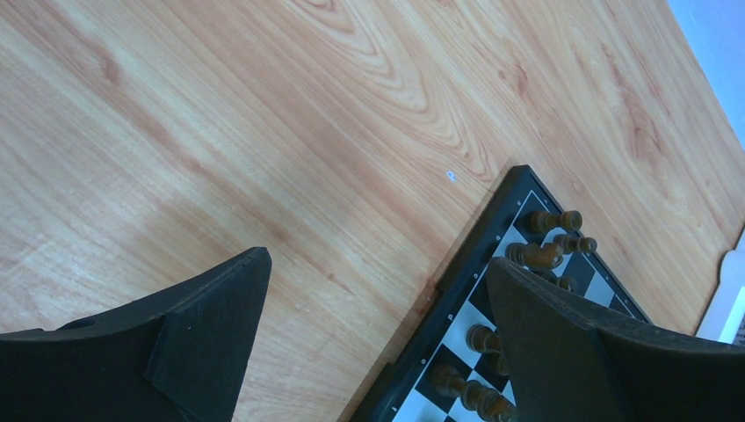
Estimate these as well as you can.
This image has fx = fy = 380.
How far across, left or right, is the board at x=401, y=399 from the jaws?
=> Right by 14 millimetres.
